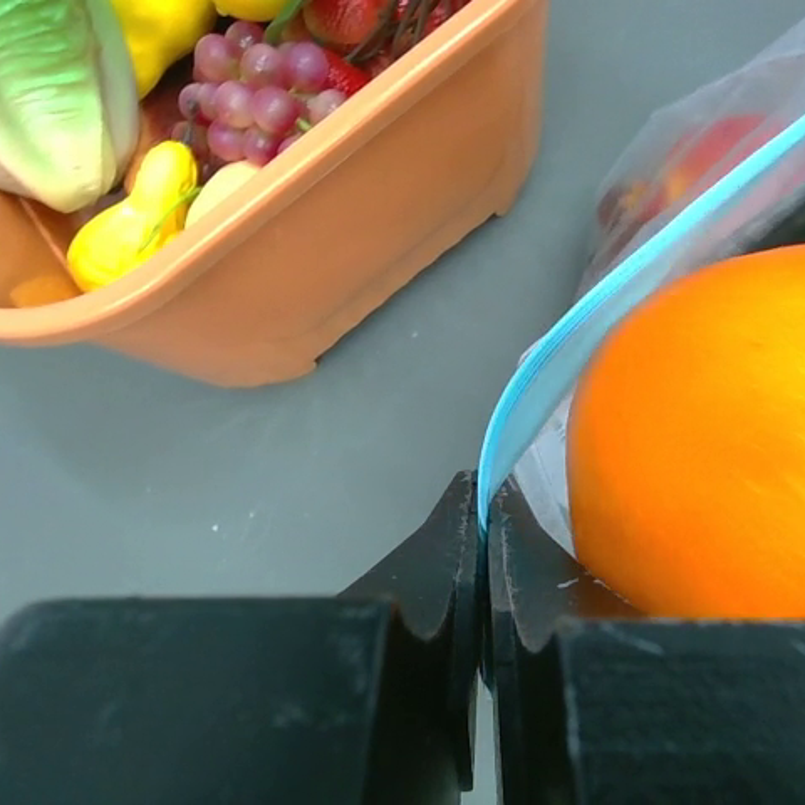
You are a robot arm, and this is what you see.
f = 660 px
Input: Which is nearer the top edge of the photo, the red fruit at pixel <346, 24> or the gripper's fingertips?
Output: the red fruit at pixel <346, 24>
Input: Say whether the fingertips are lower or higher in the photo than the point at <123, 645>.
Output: higher
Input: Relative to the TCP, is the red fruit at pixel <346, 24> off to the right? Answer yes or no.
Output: no
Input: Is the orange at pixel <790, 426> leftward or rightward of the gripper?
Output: right
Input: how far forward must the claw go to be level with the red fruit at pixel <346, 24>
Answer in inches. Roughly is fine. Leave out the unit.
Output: 9
